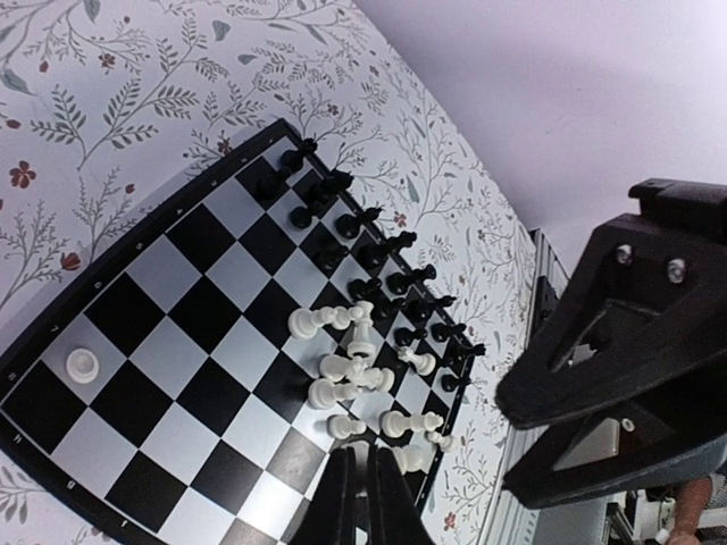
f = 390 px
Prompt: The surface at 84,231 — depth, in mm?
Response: approx. 176 millimetres

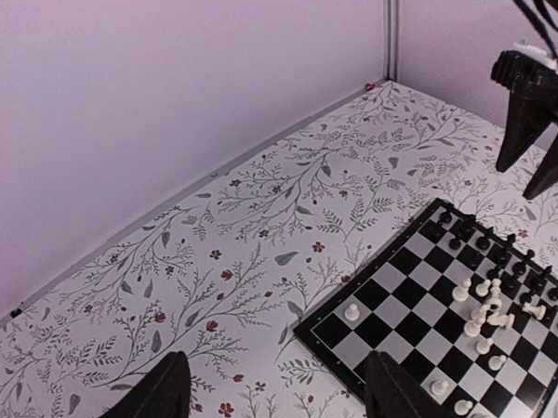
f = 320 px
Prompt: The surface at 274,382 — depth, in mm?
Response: approx. 305 millimetres

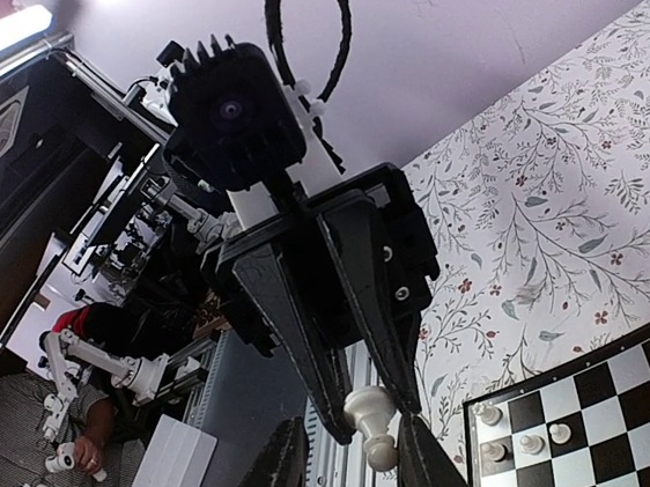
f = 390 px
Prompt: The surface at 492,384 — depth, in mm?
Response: approx. 341 millimetres

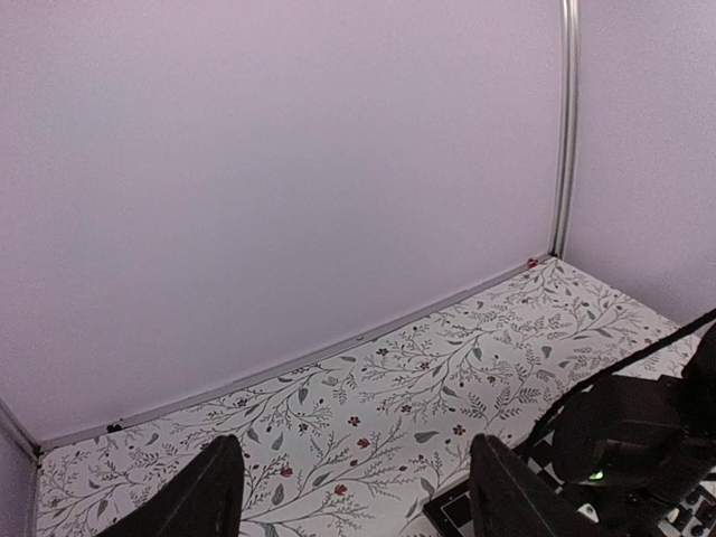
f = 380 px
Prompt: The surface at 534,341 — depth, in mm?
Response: approx. 582 millimetres

